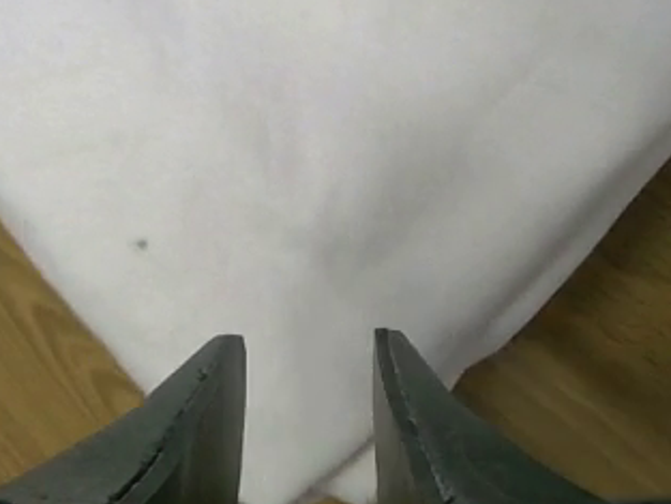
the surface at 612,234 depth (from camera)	17 cm
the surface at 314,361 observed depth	17 cm
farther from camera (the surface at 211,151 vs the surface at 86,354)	the surface at 86,354
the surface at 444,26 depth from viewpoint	14 cm
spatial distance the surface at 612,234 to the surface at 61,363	18 cm
